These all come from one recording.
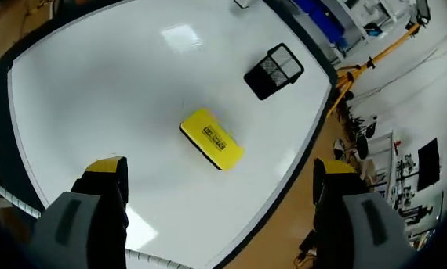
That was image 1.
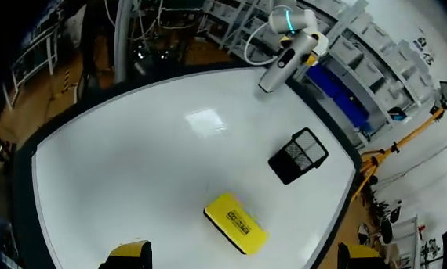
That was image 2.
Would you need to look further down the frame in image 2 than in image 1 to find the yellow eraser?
Yes
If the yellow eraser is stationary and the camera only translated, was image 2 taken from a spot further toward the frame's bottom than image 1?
No
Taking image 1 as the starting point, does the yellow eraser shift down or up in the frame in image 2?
Down
